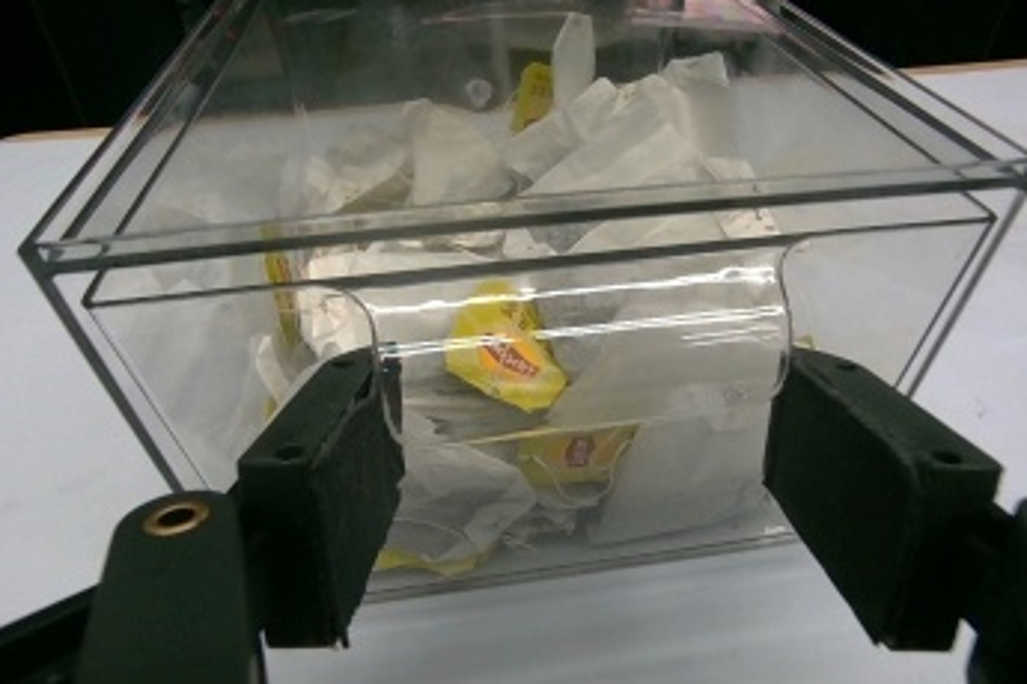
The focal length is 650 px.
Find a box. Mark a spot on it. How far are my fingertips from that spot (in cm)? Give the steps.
Where the fingertips would meet: at (579, 397), depth ~ 11.4 cm
Box: at (302, 236), depth ~ 7.8 cm
Forward = object depth - fingertip depth = 7.8 - 11.4 = -3.6 cm
Right of the fingertips ~ -3.6 cm
Down from the fingertips ~ -2.2 cm
Straight-line distance = sqrt(forward**2 + right**2 + down**2) = sqrt((-3.6)**2 + (-3.6)**2 + (-2.2)**2) = 5.5 cm
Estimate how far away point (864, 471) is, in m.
0.076
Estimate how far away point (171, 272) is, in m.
0.100
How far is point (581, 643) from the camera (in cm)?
16.1
